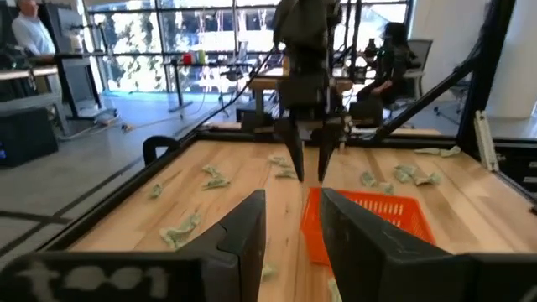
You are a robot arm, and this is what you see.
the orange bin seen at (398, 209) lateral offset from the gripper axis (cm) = 17.4 to the right
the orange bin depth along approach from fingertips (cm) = 24.5
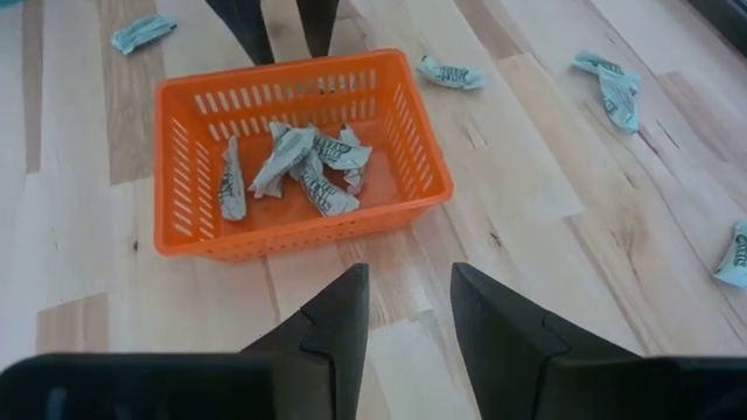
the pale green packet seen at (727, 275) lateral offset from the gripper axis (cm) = 21.5 to the right
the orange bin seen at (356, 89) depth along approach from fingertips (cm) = 17.6
